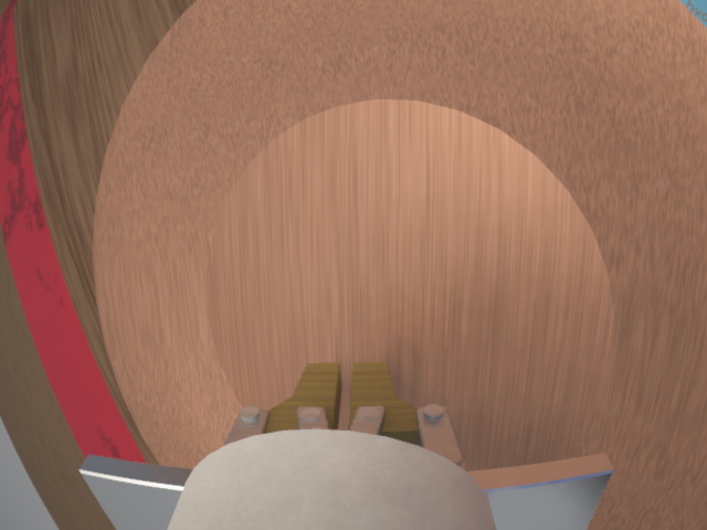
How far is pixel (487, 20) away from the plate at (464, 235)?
I get 58 mm.

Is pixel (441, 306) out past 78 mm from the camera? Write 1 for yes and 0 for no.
1

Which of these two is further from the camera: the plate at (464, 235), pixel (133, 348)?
Pixel (133, 348) is more distant.

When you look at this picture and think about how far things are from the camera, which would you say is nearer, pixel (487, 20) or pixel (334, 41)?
Pixel (487, 20) is closer to the camera.

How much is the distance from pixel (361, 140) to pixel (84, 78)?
~168 mm

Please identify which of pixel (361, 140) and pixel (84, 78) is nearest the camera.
The nearer one is pixel (361, 140).

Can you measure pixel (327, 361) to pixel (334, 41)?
Estimated: 100 mm.

